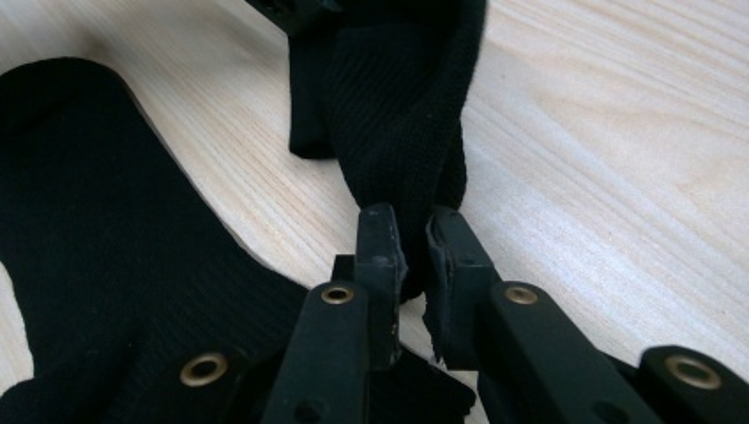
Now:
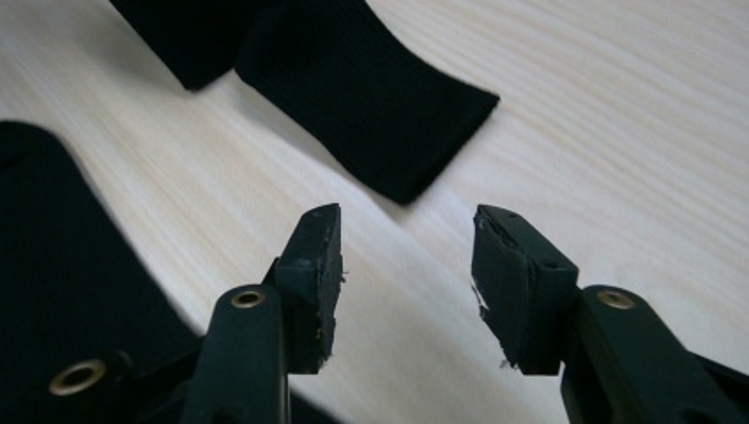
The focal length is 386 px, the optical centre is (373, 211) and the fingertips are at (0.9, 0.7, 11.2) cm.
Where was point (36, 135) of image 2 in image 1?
[90, 72]
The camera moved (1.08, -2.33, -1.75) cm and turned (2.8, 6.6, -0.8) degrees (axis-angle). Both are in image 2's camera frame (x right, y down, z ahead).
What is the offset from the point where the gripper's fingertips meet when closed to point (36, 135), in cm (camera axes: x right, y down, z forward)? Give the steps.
In image 1: (90, 72)
Lens distortion: small
Corrected for the turn = (90, 72) rotated by (-2.8, -6.6, 0.8) degrees = (23, 76)
Shift in y = 76 - 135 = -59 px
Pixels from centre = 76 - 211 = -135 px
Depth = (focal length * move down - pixels from centre * move ahead) / shift = (386 * (-2.33) - (-135) * (-1.75)) / (-59) = (-899.38 - 236.25) / (-59) = -1135.63 / (-59) = 19.2 cm
Right of the camera ~ -17.0 cm
Down from the camera ~ -3.9 cm
From the fingertips = (right, down, depth) - fingertips = (-17.0, -3.9, 19.2) - (0.9, 0.7, 11.2) = (-17.9, -4.6, 8.0) cm
Between the fingers? no
